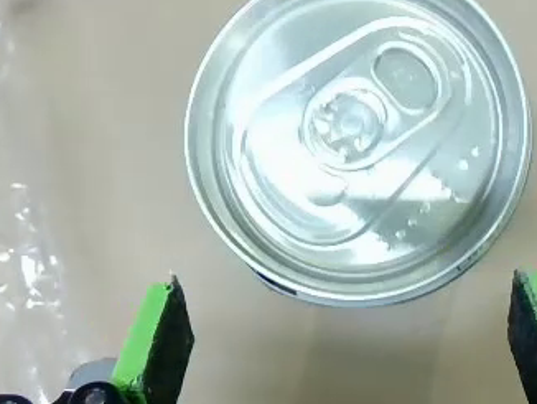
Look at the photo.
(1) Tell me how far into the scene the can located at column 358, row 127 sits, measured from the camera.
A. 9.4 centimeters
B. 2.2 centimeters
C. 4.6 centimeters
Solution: A
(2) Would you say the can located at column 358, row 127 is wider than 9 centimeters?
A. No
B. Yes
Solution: A
